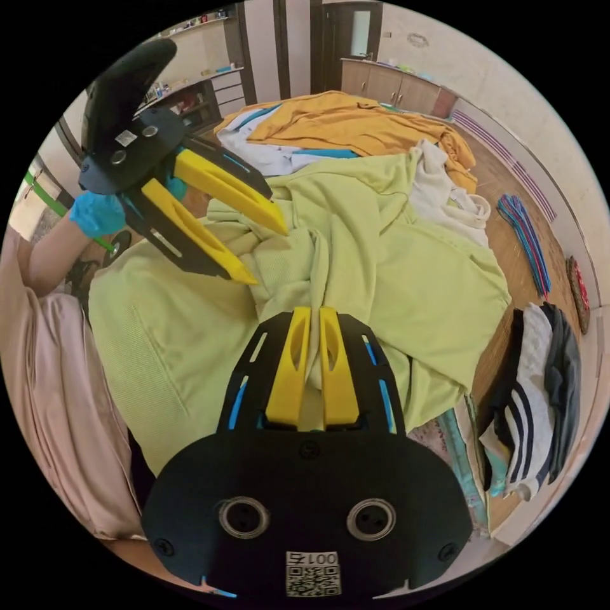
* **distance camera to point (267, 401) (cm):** 6
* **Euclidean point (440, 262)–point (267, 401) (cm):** 30
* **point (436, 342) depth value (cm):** 19
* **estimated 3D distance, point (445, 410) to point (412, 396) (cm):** 8
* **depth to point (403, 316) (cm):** 20
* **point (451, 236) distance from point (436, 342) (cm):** 21
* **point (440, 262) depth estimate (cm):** 23
